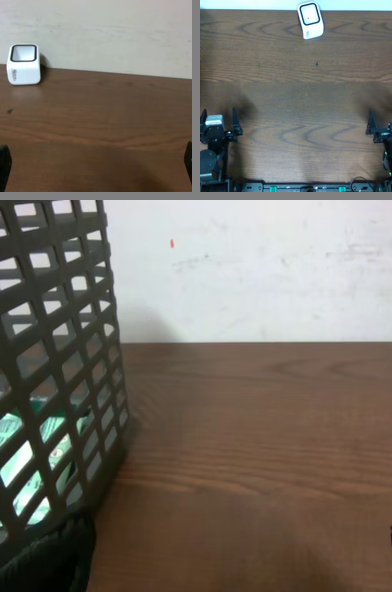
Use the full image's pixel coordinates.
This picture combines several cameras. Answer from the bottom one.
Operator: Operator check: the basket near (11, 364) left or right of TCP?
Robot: Left, judging by the image.
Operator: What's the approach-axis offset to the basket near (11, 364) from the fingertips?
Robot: Estimated 0.106m.
